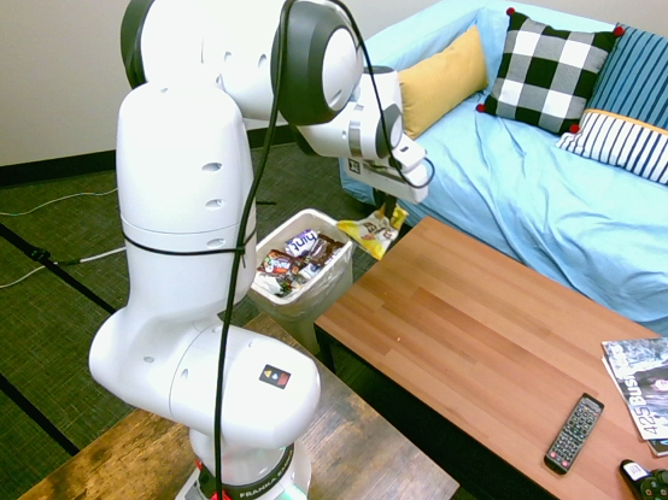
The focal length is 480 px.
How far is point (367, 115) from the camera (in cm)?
79.6
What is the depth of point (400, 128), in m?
0.848
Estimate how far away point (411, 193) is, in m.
0.947
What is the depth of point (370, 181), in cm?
101.4
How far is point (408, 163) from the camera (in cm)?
90.3
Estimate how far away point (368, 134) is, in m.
0.795
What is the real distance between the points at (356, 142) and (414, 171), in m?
0.160
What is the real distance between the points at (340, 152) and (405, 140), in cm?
16.8
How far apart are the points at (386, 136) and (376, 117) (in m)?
0.035
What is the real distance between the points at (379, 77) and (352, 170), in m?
0.252
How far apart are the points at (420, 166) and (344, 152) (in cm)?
17.6
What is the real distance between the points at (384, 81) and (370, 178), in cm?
23.3
